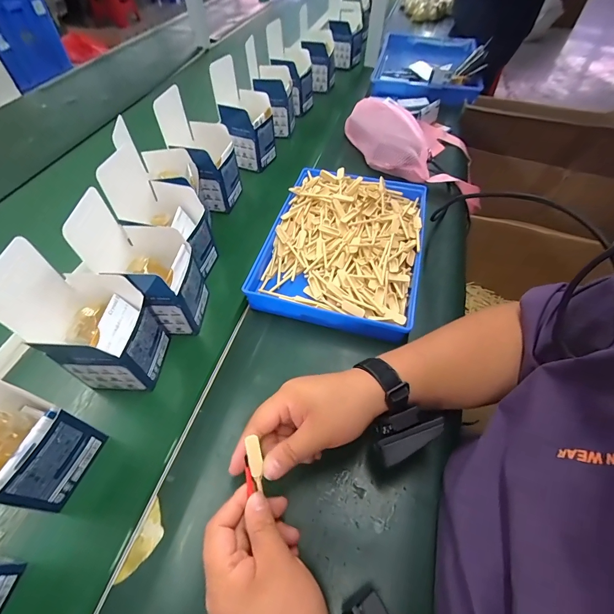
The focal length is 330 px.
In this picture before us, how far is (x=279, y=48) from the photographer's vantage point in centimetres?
79.7

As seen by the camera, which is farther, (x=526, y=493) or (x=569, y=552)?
(x=526, y=493)

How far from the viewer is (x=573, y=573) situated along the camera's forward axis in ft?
0.68

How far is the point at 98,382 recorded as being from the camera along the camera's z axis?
39.1 cm

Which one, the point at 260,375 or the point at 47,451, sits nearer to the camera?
the point at 47,451

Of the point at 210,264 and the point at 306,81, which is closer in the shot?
the point at 210,264

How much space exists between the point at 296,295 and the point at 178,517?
296 mm

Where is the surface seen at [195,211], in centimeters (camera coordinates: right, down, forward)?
(-16.5, -14.2, 48.7)

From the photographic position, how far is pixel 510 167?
3.035 feet

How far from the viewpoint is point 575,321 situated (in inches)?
10.82

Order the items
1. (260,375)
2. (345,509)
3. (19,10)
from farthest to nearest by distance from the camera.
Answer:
(19,10) → (260,375) → (345,509)

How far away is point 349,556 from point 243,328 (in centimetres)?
28.2

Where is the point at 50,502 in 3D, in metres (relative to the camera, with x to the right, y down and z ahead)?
(-0.251, 0.192, 0.320)

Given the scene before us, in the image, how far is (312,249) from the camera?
1.679 feet

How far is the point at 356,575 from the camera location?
0.30m

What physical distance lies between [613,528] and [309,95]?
972 millimetres

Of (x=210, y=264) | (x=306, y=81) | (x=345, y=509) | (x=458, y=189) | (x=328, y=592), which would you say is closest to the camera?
(x=328, y=592)

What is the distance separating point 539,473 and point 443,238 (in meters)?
0.42

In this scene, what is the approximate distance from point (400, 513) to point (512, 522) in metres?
0.11

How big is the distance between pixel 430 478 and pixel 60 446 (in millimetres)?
367

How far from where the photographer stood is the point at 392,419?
0.31m

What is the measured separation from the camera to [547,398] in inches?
10.25

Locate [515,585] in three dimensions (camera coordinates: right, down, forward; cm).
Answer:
(14.4, 19.3, 22.6)
